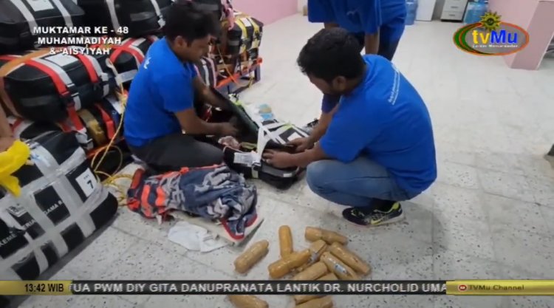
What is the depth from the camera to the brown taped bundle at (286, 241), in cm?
139.2
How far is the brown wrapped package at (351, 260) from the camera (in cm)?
130.7
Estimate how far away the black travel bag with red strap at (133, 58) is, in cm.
177.4
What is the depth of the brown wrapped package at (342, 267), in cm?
127.7
